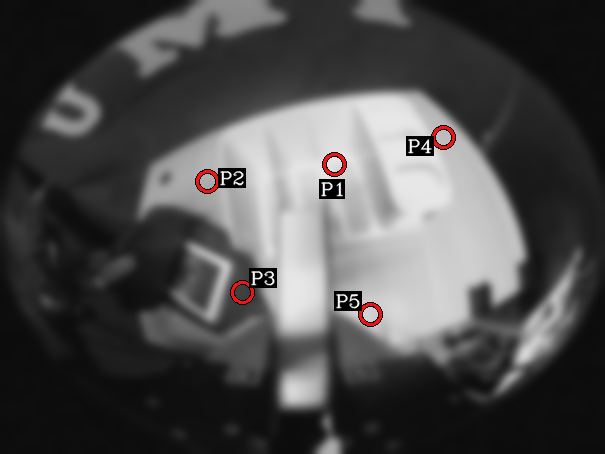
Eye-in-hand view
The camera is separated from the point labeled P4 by 0.414 m.
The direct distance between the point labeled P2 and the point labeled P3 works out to 0.384 m.
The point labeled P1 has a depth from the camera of 0.459 m.
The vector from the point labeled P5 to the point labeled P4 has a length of 0.556 m.
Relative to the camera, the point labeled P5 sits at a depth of 0.345 m.
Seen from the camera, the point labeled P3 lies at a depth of 0.384 m.
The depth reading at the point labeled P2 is 0.546 m.
